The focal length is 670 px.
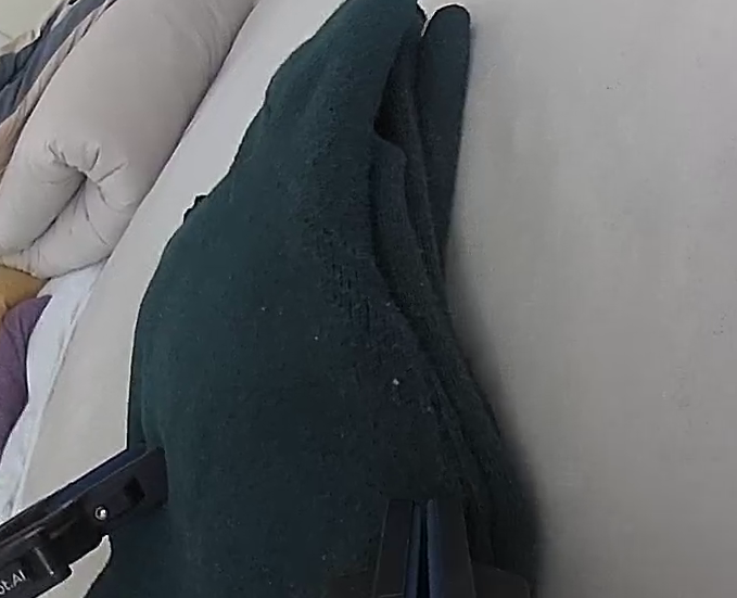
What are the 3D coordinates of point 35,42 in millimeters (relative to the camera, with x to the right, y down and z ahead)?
(-724, -561, 1245)

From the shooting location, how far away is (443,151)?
0.819ft

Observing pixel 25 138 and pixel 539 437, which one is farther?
pixel 25 138

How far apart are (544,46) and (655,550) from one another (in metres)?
0.199

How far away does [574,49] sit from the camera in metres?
0.228

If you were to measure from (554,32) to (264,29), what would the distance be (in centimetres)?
86.4

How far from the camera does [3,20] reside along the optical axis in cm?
231.5

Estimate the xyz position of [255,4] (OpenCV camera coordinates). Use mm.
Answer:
(-259, -660, 1386)

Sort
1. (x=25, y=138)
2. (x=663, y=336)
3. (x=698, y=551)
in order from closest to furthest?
1. (x=698, y=551)
2. (x=663, y=336)
3. (x=25, y=138)

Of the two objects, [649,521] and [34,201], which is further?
[34,201]

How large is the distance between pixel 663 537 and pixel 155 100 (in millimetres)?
1207

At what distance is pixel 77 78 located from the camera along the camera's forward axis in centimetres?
112.0

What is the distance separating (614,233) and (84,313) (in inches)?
47.16

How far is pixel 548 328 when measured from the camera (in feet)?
0.570

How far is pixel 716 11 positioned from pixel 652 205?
0.074 meters

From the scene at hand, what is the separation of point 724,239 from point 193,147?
3.064 feet

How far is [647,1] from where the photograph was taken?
0.671 ft

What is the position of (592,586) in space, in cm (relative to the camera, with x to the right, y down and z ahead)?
(4.7, 6.0, 12.6)

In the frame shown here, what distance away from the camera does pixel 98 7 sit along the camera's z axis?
124.4cm

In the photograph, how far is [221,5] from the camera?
133.0 cm

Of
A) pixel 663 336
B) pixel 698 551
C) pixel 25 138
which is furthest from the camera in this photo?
pixel 25 138

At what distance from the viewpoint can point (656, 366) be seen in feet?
0.458

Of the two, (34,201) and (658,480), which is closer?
(658,480)
